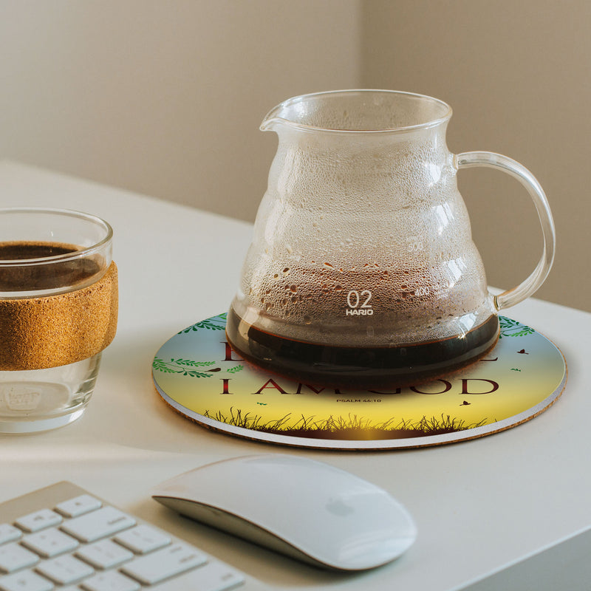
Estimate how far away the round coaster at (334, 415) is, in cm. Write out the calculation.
Opposite edges: (151, 379), (566, 382)
Real size: about 19.1 cm
Size in pixels = sqrt((566 - 151)^2 + (382 - 379)^2) = 415 px
Focal length: about 1660 px
Depth = focal length * real size / size in pixels = 1660 * 19.1 / 415 = 76.4 cm
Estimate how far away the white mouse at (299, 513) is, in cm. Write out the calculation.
Opposite edges: (186, 471), (404, 553)
Real size: about 9.3 cm
Size in pixels = sqrt((404 - 186)^2 + (553 - 471)^2) = 233 px
Depth = focal length * real size / size in pixels = 1660 * 9.3 / 233 = 66.3 cm
